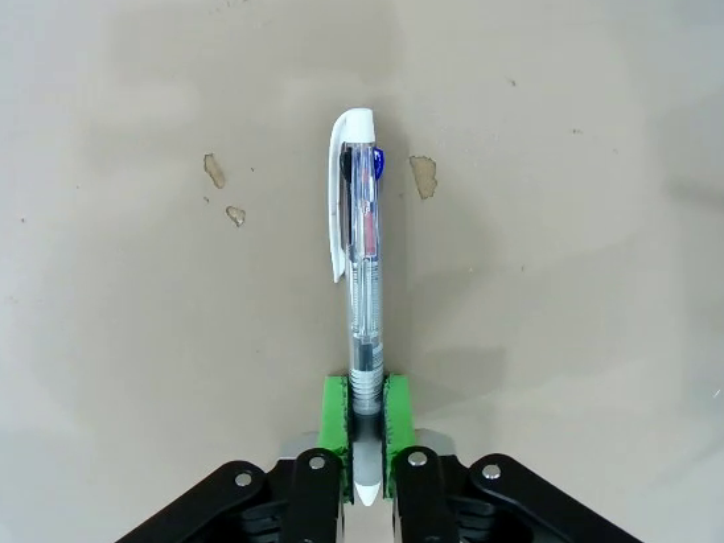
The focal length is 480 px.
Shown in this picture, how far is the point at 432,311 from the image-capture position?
0.454 ft

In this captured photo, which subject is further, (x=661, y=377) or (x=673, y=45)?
(x=661, y=377)

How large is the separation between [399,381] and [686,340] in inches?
4.27

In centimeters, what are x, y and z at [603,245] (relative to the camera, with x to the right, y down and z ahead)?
(7.3, -0.8, 13.2)

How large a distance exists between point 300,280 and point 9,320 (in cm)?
10.7

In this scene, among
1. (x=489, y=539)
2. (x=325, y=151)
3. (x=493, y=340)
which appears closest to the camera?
(x=489, y=539)

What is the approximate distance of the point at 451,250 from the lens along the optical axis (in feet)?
0.431

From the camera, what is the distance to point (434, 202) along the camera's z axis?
0.127m

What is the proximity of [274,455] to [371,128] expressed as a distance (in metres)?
0.113

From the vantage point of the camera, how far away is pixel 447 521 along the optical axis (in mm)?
84

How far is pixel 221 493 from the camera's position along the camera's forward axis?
0.092 metres

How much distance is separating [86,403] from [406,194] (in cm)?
13.2

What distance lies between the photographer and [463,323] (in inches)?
5.52

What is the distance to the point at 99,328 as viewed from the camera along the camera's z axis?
0.449ft

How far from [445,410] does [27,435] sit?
0.166m

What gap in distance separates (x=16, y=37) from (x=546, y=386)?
20.1 cm

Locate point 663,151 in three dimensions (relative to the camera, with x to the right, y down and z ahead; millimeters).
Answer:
(91, -37, 122)

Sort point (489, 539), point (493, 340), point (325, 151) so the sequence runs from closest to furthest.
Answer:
point (489, 539) → point (325, 151) → point (493, 340)

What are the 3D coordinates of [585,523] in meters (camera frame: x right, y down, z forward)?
(0.045, 0.050, 0.079)

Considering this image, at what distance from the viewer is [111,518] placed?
0.561ft

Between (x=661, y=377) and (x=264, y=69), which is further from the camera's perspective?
(x=661, y=377)

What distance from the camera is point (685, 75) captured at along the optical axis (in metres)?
0.113
